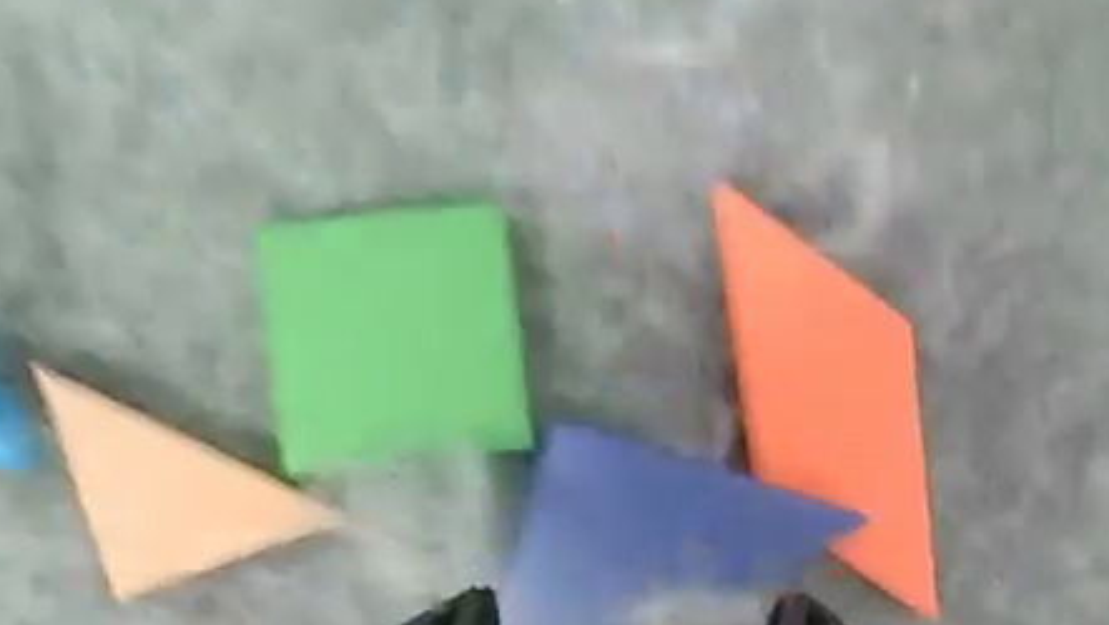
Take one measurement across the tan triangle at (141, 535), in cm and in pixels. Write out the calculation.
Physical size: about 2.5 cm
Edge pixels: (114, 593), (190, 437)
Size in the image = sqrt((190 - 114)^2 + (593 - 437)^2) = 174 px
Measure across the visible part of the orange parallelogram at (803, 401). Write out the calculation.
Physical size: about 2.7 cm
Edge pixels: (739, 410), (919, 387)
Size in the image = sqrt((919 - 739)^2 + (410 - 387)^2) = 181 px
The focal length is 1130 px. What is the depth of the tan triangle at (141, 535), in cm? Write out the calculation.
Depth = focal length * physical size / size in the image = 1130 * 2.5 / 174 = 16.2 cm
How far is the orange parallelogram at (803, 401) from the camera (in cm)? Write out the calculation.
Depth = focal length * physical size / size in the image = 1130 * 2.7 / 181 = 16.9 cm
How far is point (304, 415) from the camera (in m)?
0.159
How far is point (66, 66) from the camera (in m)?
0.157
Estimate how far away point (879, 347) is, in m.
0.168
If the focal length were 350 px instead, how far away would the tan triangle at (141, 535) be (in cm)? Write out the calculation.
Depth = focal length * physical size / size in the image = 350 * 2.5 / 174 = 5.0 cm
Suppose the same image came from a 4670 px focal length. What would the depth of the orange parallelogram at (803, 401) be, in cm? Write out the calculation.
Depth = focal length * physical size / size in the image = 4670 * 2.7 / 181 = 69.7 cm
